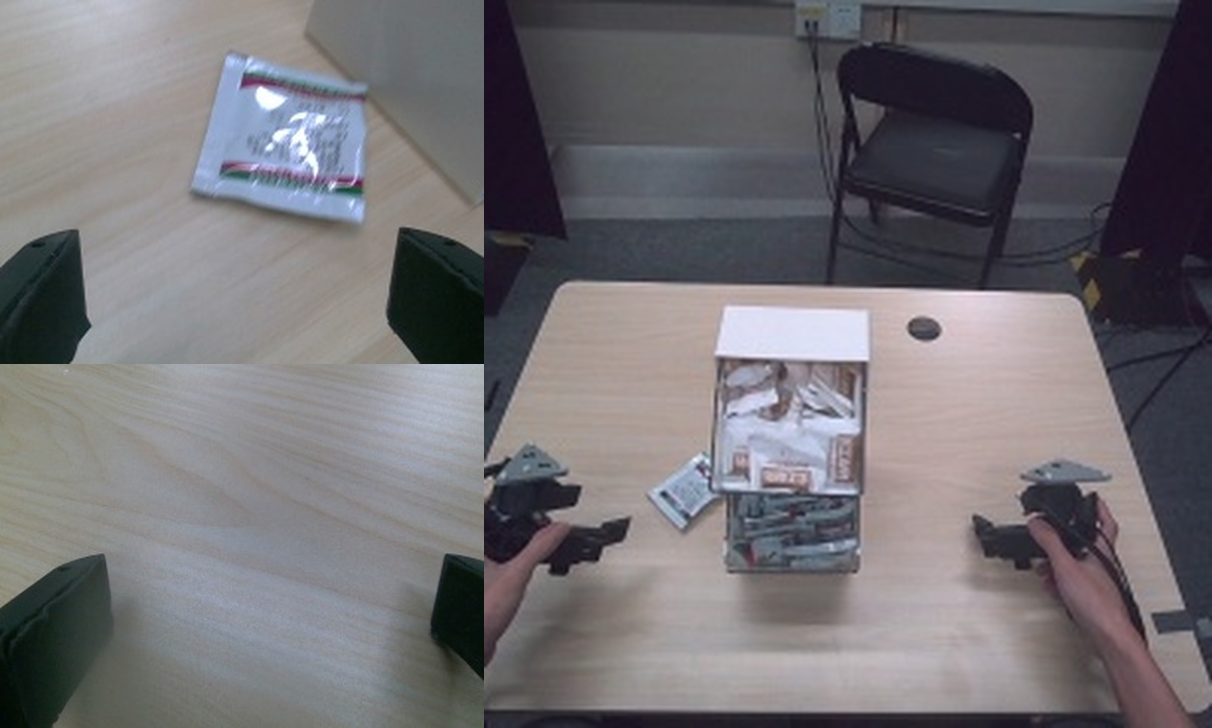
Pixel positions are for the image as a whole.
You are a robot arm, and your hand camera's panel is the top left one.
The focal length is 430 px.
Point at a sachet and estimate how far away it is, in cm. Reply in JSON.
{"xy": [285, 137], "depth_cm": 18.7}
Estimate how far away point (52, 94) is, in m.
0.20
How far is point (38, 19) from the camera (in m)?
0.22
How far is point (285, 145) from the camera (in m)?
0.18
